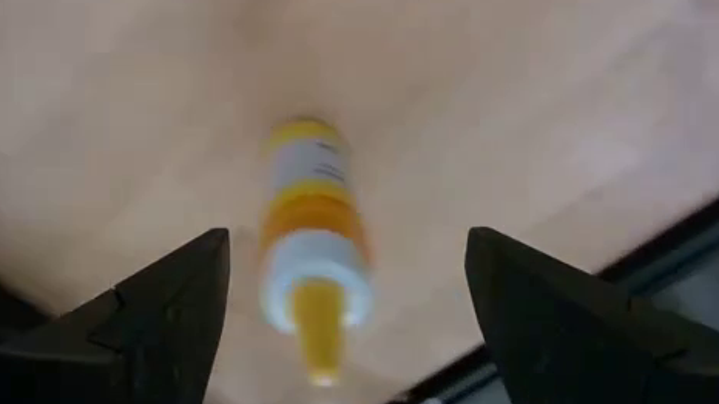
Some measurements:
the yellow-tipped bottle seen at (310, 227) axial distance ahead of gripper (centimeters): 3
